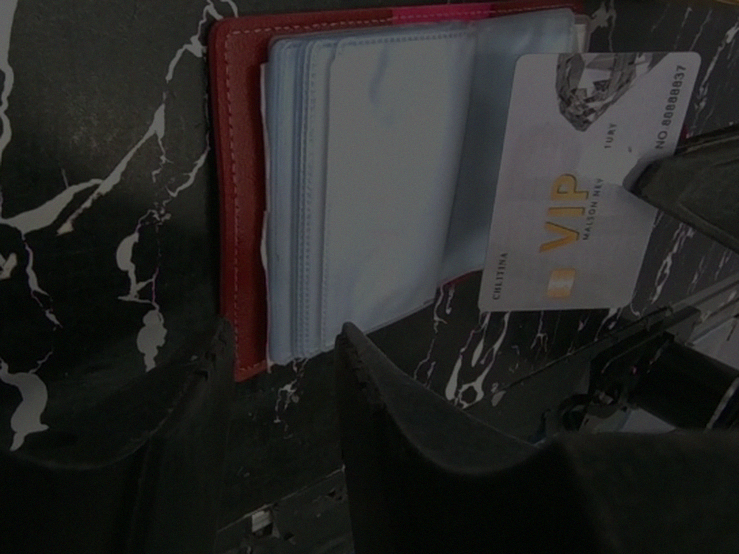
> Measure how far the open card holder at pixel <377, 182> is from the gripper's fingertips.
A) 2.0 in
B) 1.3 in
A
